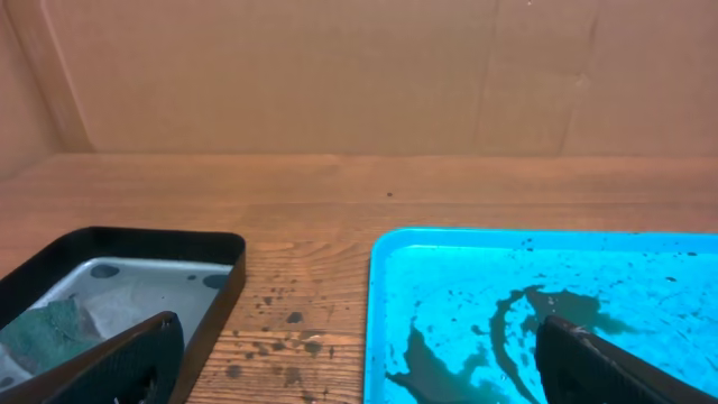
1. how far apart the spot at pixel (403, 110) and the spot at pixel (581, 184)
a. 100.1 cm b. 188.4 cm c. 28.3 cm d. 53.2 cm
c
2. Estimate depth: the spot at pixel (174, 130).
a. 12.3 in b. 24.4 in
b
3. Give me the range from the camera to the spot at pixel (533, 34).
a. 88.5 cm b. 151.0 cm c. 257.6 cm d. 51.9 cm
d
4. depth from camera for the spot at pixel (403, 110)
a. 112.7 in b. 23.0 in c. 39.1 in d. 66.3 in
b
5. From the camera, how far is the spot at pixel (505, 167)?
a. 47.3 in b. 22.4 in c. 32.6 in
b
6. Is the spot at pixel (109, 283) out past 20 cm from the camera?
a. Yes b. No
a
